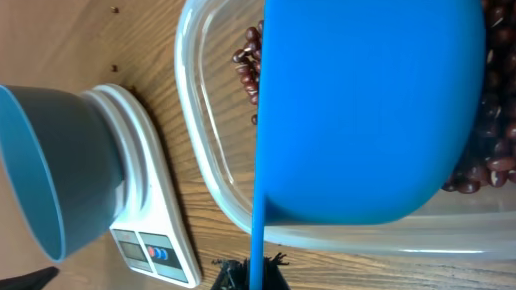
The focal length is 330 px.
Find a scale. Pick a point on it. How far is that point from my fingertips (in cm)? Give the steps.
Where the fingertips would meet: at (258, 278), depth ≈ 9.5 cm
Scale: at (147, 227), depth ≈ 33.6 cm
Forward = object depth - fingertip depth = 33.6 - 9.5 = 24.1 cm
Right of the fingertips ≈ -11.5 cm
Down from the fingertips ≈ 3.6 cm
Total distance = sqrt(forward^2 + right^2 + down^2) = sqrt(24.1^2 + (-11.5)^2 + 3.6^2) = 26.9 cm
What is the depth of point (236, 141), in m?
0.246
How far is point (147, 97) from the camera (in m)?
0.315
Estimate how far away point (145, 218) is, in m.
0.330
